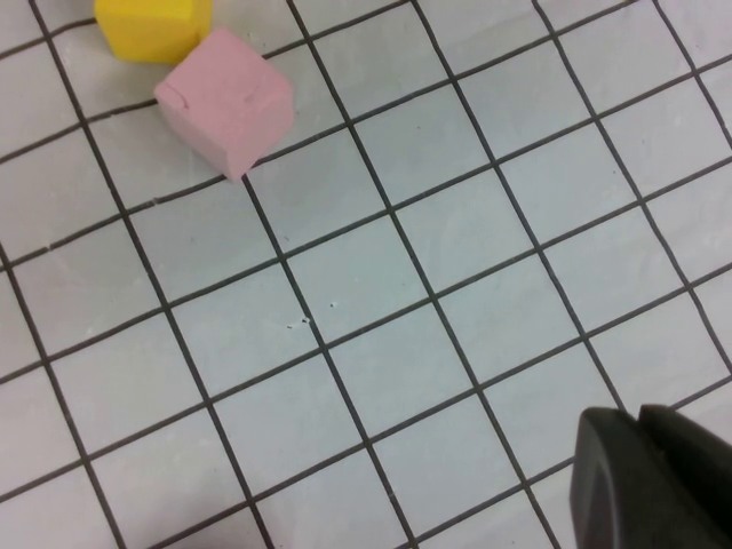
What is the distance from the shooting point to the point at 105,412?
0.260m

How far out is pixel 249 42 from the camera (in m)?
0.287

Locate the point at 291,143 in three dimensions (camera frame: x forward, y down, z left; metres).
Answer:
(0.282, -0.057, 0.029)

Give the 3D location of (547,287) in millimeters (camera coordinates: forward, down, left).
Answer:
(279, 1, -75)

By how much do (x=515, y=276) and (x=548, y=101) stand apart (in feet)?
0.251

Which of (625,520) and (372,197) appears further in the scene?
(372,197)

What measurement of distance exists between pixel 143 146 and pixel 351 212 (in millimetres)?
87

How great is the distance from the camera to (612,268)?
28.2cm

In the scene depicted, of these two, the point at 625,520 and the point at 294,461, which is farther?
the point at 294,461

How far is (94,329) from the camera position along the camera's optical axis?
26.5 cm

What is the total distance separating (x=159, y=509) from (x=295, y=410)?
6.1 centimetres

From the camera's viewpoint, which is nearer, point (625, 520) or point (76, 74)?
point (625, 520)

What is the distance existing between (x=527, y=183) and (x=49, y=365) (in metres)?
0.201

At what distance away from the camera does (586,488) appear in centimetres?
10.7

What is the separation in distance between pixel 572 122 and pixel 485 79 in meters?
0.041

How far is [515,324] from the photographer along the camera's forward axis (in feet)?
0.904

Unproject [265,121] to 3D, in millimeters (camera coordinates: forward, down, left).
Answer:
(254, -60, 35)

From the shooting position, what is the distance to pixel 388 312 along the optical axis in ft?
0.896

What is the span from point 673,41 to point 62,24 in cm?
25.5

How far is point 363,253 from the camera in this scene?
27.6 centimetres

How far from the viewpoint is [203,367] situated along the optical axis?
265 millimetres
